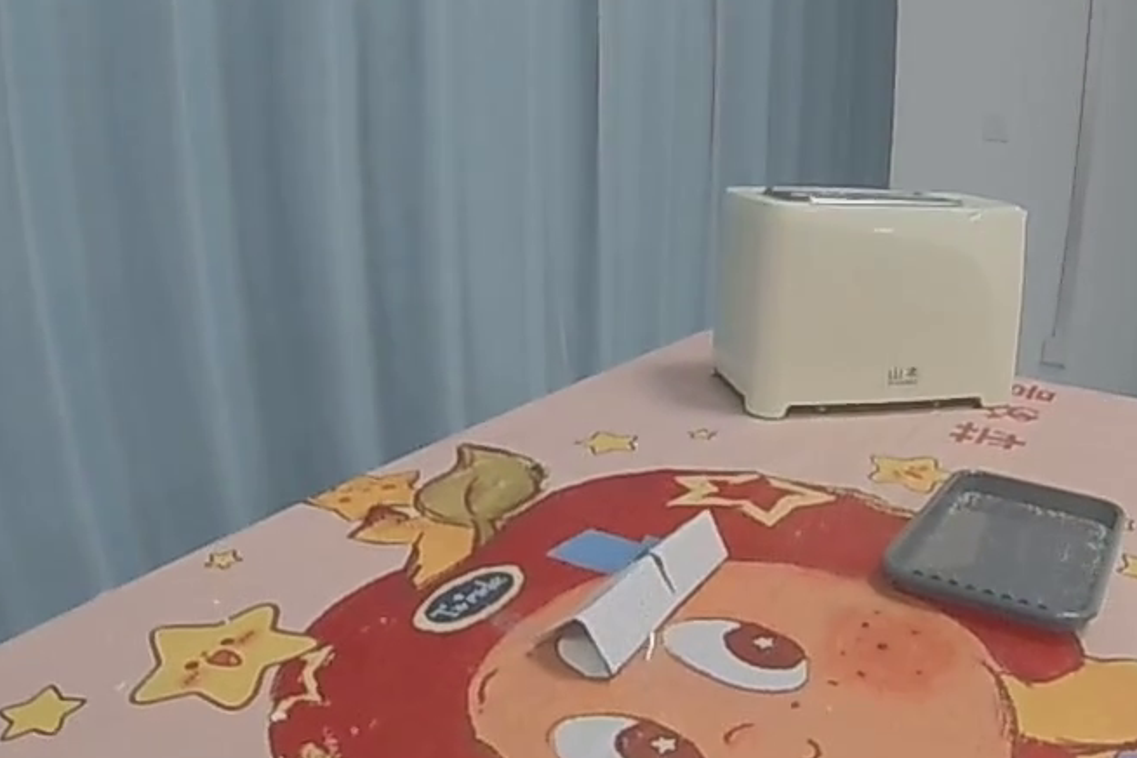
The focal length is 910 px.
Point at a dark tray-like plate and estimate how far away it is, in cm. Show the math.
Location: (1007, 545)
Edges: (906, 525), (1113, 574)
Size in the image = sqrt((1113 - 906)**2 + (574 - 525)**2) = 213 px
Actual size ~ 11.2 cm
Depth = focal length * actual size / size in the image = 910 * 11.2 / 213 = 47.8 cm
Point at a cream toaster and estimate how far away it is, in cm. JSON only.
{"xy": [875, 299], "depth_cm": 63.7}
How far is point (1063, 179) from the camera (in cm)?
264.3
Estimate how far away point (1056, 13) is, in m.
2.466
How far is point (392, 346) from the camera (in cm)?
122.5
